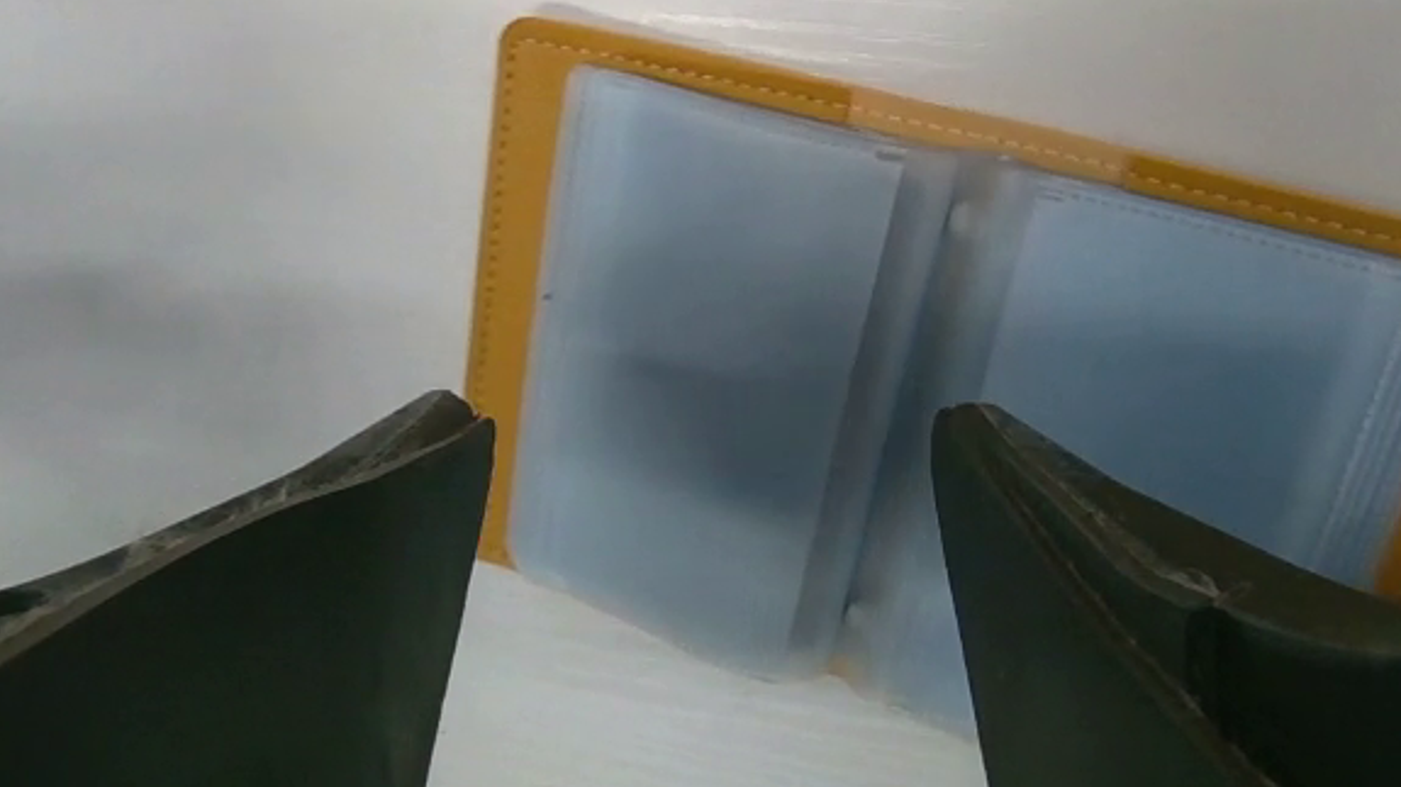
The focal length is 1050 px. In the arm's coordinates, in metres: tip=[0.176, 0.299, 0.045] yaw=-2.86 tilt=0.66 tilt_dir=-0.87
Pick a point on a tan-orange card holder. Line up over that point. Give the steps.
Tan-orange card holder: pixel (797, 254)
Spot straight below the gripper: (752, 370)
Error right in the image ≈ 0.007 m
Error up in the image ≈ 0.020 m
Image right, in the arm's axes = (cos(yaw), sin(yaw)) = (cos(-2.86), sin(-2.86)) = (-0.961, -0.278)
Image up, in the arm's axes = (-sin(yaw), cos(yaw)) = (0.278, -0.961)
Move = error right × image right + error up × image up = 0.007 × (-0.961, -0.278) + 0.020 × (0.278, -0.961) = (-0.001, -0.021) m
Target = tip + move = (0.176, 0.299) + (-0.001, -0.021) = (0.175, 0.278) m
Length of the move = √((-0.001)² + (-0.021)²) = 0.021 m
Lined up before moving (within 0.02 m)? 0.021 ≥ 0.02, so no
